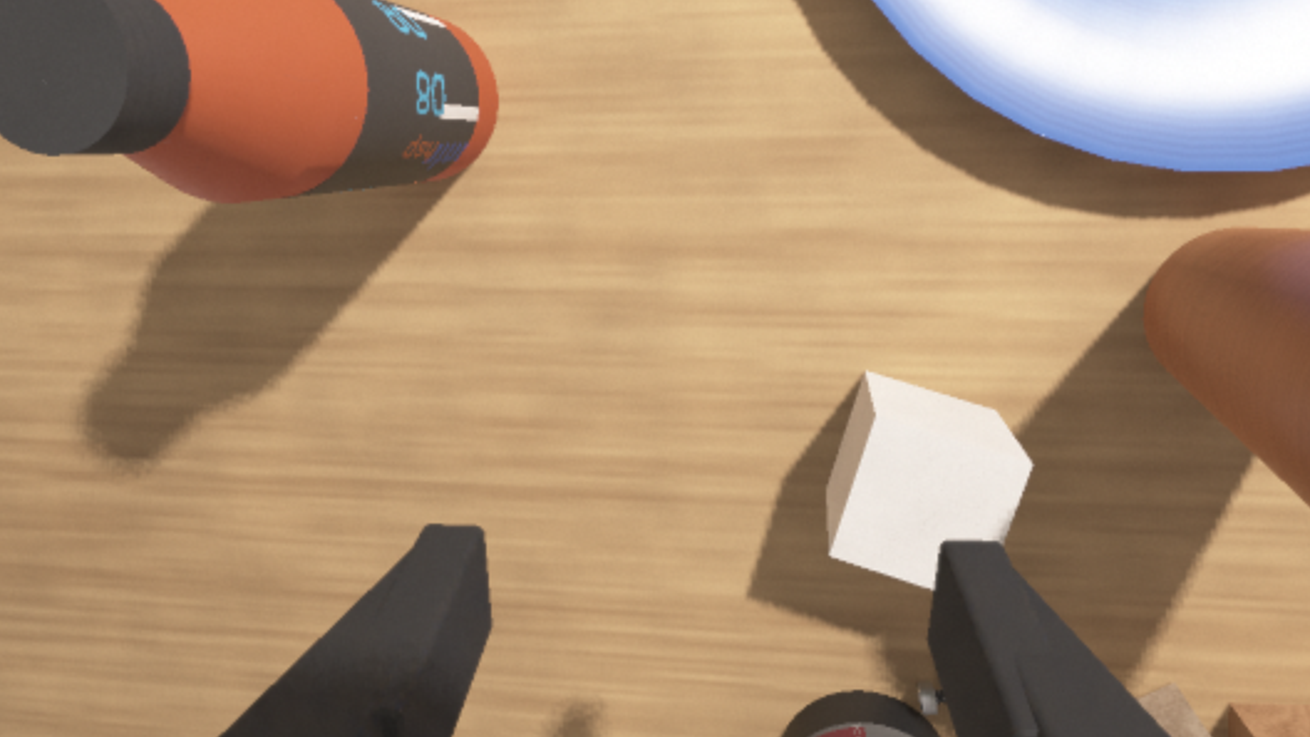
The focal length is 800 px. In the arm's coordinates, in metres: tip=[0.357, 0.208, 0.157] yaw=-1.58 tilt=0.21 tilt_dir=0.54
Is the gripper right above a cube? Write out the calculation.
Cube: pixel (919, 480)
Where the gripper would land: (765, 336)
Gap right in the picture ≈ 0.042 m
Gap up in the picture ≈ -0.026 m
Picture right, in the arm's axes = (cos(yaw), sin(yaw)) = (cos(-1.58), sin(-1.58)) = (-0.009, -1.000)
Picture up, in the arm's axes = (-sin(yaw), cos(yaw)) = (1.000, -0.009)
Move = gap right * picture right + gap up * picture up = 0.042 * (-0.009, -1.000) + (-0.026) * (1.000, -0.009) = (-0.026, -0.042) m
Target = tip + move = (0.357, 0.208) + (-0.026, -0.042) = (0.331, 0.166) m
Length of the move = sqrt((-0.026)^2 + (-0.042)^2) = 0.049 m
Lined up (within 0.02 m)? 0.049 >= 0.02, so no
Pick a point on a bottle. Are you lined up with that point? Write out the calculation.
Bottle: pixel (227, 78)
Where the gripper would land: (765, 336)
Gap right in the picture ≈ -0.095 m
Gap up in the picture ≈ 0.070 m
Picture right, in the arm's axes = (cos(yaw), sin(yaw)) = (cos(-1.58), sin(-1.58)) = (-0.009, -1.000)
Picture up, in the arm's axes = (-sin(yaw), cos(yaw)) = (1.000, -0.009)
Move = gap right * picture right + gap up * picture up = -0.095 * (-0.009, -1.000) + 0.070 * (1.000, -0.009) = (0.071, 0.094) m
Target = tip + move = (0.357, 0.208) + (0.071, 0.094) = (0.428, 0.302) m
Length of the move = sqrt(0.071^2 + 0.094^2) = 0.118 m
Lined up (within 0.02 m)? 0.118 >= 0.02, so no
